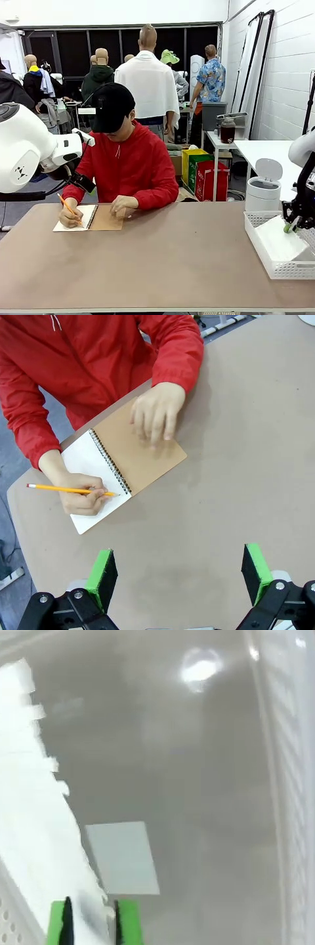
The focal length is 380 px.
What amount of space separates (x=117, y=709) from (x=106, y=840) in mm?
75

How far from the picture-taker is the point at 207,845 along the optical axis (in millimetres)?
197

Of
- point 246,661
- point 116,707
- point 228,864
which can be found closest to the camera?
point 246,661

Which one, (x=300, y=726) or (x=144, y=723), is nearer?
(x=300, y=726)

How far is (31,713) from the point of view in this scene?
0.603ft

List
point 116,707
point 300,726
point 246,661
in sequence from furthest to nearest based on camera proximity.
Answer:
point 116,707 > point 246,661 > point 300,726

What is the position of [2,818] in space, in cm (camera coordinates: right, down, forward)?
(-9.4, 1.8, 21.5)

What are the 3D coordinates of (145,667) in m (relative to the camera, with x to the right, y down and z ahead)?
(-0.004, -0.054, 0.165)

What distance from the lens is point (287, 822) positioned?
0.592 ft

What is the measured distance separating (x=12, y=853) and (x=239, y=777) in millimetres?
147

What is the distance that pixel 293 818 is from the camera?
173mm

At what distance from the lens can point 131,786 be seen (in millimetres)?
192

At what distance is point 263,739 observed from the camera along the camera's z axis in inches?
6.61

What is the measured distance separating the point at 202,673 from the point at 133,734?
4.4cm

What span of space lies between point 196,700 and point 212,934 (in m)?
0.143

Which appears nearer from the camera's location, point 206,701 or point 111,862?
point 206,701

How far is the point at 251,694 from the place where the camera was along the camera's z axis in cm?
16.1

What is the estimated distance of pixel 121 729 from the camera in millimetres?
179

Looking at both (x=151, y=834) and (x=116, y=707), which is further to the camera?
(x=151, y=834)

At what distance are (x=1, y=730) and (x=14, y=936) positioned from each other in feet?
0.503

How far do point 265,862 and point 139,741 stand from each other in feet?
0.303

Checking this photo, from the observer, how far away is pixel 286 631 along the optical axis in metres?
0.087

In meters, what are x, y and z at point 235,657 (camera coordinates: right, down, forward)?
(0.035, -0.056, 0.155)
